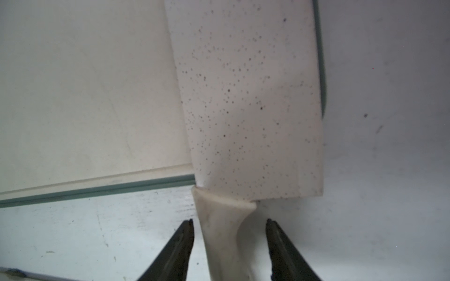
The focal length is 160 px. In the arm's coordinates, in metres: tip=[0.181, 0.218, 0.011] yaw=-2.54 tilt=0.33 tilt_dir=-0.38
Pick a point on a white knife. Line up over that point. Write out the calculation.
White knife: pixel (248, 97)
Spot straight below the gripper: (225, 230)
Gap right in the image: about 0.011 m
Gap up in the image: about 0.073 m
Image right, in the arm's axes = (cos(yaw), sin(yaw)) = (cos(-2.54), sin(-2.54)) = (-0.824, -0.566)
Image up, in the arm's axes = (-sin(yaw), cos(yaw)) = (0.566, -0.824)
Move = gap right * image right + gap up * image up = 0.011 * (-0.824, -0.566) + 0.073 * (0.566, -0.824) = (0.032, -0.066) m
Target = tip + move = (0.181, 0.218) + (0.032, -0.066) = (0.213, 0.152) m
Distance to move = sqrt(0.032^2 + (-0.066)^2) = 0.073 m
Lined up before the move (within 0.02 m)? 0.073 >= 0.02, so no
